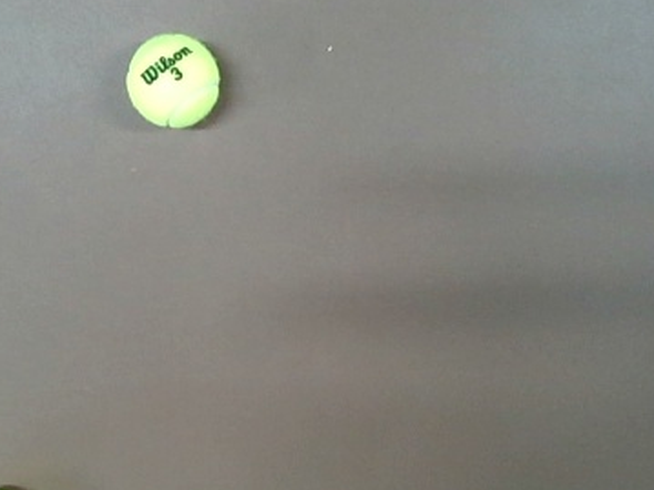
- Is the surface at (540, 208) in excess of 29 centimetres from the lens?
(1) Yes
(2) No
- (1) Yes
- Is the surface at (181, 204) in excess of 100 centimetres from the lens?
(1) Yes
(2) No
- (2) No
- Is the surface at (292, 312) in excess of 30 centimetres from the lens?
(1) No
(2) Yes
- (2) Yes
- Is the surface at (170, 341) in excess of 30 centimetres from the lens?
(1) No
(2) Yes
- (2) Yes
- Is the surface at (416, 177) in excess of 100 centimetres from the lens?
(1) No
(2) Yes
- (1) No
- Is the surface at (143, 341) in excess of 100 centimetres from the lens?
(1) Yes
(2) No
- (2) No
